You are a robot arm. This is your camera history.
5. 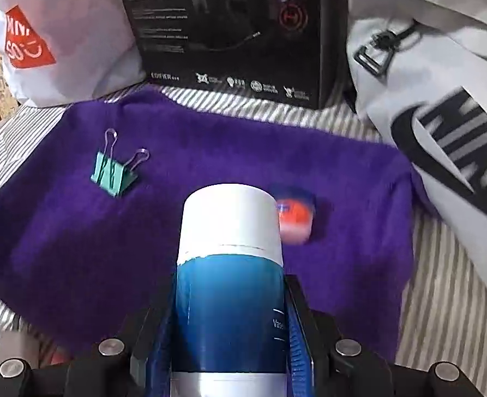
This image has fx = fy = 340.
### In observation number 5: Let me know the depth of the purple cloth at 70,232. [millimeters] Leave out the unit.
260

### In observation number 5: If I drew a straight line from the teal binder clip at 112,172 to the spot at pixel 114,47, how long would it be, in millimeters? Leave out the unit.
169

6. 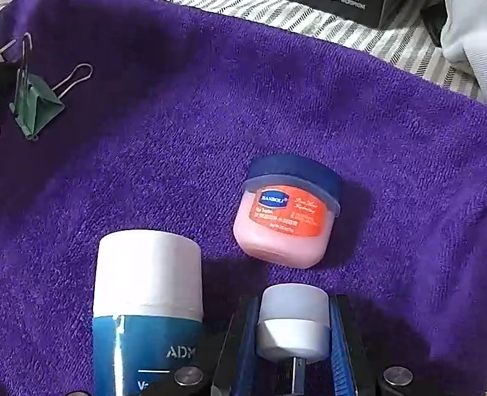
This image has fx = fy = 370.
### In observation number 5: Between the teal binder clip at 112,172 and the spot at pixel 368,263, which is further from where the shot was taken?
teal binder clip at 112,172

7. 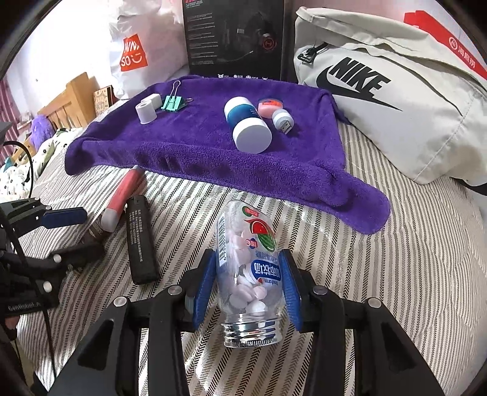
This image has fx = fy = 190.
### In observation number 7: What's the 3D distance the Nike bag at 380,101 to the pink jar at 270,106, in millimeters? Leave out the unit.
145

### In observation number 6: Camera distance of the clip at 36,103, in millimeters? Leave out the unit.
169

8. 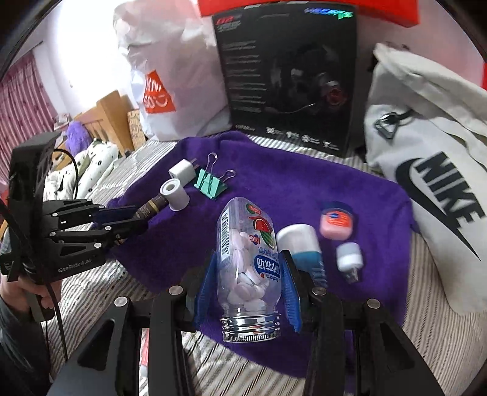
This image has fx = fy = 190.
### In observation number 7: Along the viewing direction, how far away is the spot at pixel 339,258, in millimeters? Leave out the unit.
122

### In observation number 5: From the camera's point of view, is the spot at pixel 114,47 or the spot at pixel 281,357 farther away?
spot at pixel 114,47

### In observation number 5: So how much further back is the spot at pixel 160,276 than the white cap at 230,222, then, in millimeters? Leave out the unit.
125

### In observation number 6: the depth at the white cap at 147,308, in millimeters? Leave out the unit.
97

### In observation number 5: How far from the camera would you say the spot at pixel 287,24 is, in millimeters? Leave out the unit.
259

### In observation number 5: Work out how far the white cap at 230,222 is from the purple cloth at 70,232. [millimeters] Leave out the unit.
215

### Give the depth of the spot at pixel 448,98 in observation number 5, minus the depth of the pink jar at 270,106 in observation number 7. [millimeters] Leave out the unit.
-40

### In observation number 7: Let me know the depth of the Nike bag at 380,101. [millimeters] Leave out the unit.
158

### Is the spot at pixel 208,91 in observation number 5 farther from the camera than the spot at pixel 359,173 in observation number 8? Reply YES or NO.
YES

